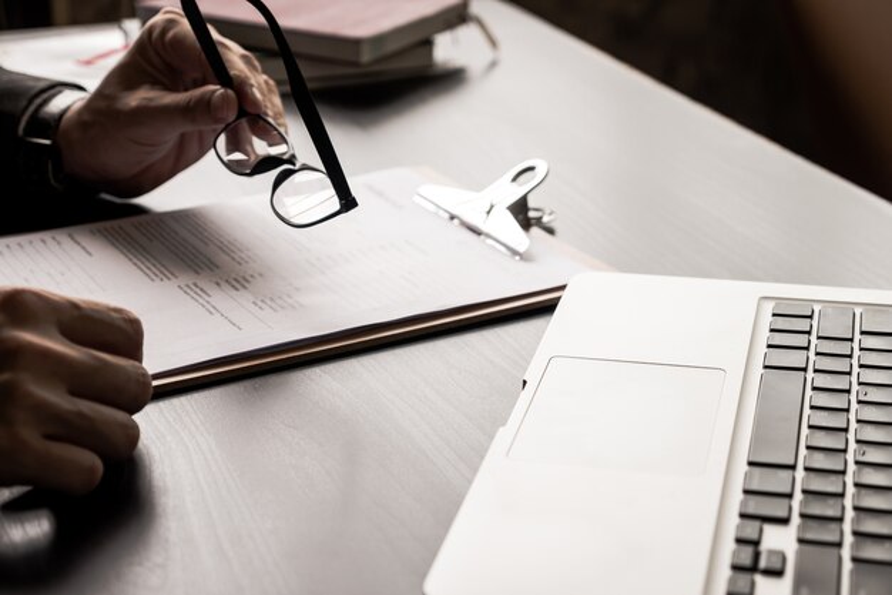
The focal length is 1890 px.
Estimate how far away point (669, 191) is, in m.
1.181
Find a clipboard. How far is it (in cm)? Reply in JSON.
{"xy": [431, 323], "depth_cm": 97.8}
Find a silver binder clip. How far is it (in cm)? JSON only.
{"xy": [496, 207], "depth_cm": 109.6}
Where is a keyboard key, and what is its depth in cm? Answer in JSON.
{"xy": [777, 418], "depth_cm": 83.3}
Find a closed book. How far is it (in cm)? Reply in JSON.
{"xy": [348, 69], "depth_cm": 142.2}
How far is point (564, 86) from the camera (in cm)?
141.6
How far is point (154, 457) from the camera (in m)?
0.874
